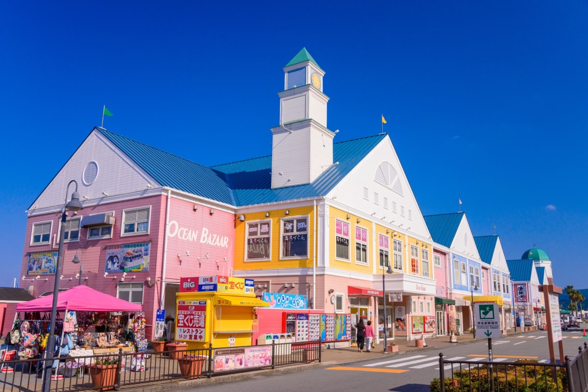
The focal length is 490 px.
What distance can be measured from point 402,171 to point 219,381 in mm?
27330

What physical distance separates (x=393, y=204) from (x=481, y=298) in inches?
818

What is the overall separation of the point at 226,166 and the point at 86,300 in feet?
79.7

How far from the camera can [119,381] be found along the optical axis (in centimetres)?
1310

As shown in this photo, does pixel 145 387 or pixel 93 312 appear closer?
pixel 145 387

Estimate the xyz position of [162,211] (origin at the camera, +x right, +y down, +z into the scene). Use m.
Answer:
(-7.10, 0.86, 26.58)

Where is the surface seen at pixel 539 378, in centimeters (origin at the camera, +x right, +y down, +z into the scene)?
(522, 388, 1047)

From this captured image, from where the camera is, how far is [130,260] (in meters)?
26.9

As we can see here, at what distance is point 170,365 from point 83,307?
157 inches

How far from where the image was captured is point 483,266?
201 feet

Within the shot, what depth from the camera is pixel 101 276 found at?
28.0 meters

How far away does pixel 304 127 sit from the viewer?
1255 inches

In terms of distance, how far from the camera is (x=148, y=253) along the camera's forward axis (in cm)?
2623

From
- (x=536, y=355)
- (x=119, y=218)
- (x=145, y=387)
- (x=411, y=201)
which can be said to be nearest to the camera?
(x=145, y=387)

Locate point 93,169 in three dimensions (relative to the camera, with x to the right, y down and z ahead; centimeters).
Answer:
(-1242, -166, 3056)

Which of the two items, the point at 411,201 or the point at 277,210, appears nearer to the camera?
the point at 277,210

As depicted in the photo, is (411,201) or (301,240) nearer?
(301,240)

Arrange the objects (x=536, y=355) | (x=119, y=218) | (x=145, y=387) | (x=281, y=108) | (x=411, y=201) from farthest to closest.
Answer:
(x=411, y=201) → (x=281, y=108) → (x=119, y=218) → (x=536, y=355) → (x=145, y=387)

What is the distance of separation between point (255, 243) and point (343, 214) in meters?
5.73

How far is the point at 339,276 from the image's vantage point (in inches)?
1118

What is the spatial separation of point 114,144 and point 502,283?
58.6 meters

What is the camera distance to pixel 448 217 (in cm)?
5491

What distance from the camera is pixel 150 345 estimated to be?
79.5ft
